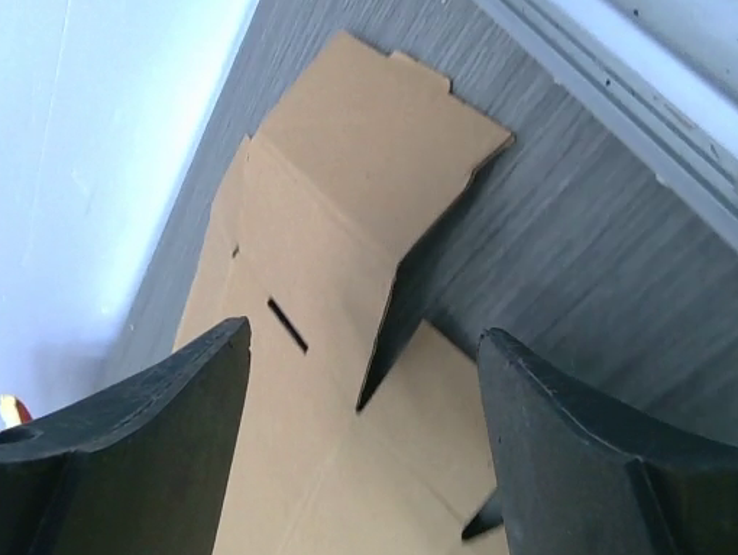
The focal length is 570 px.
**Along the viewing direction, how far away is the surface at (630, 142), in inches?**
Around 5.2 inches.

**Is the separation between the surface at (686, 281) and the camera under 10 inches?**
Yep.

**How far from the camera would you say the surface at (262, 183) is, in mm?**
Close to 233 millimeters.

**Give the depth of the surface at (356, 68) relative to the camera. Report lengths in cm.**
19.8 centimeters, roughly.

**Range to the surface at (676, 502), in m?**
Close to 0.053 meters.

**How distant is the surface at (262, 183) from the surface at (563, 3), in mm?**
134 millimeters or so.

